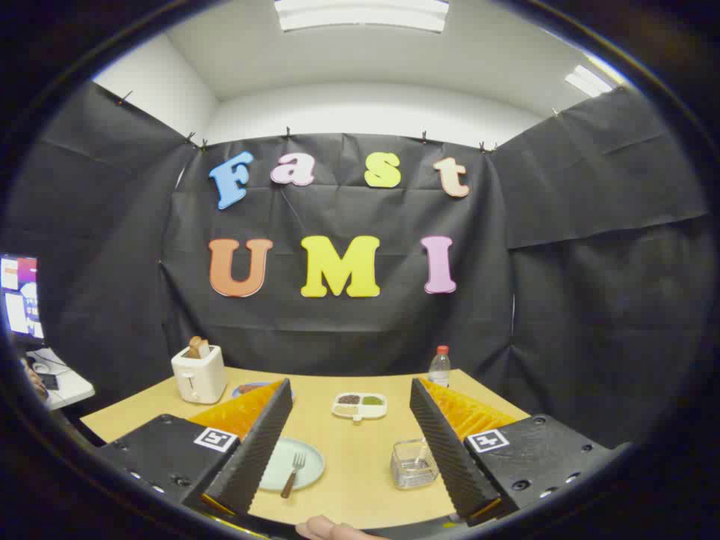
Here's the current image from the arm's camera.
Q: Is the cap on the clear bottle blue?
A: No, the cap is red.
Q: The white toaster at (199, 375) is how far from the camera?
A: about 47.7 cm
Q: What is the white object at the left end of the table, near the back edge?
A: It is a toaster with bread sticking out of the top.
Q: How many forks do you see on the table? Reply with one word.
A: One
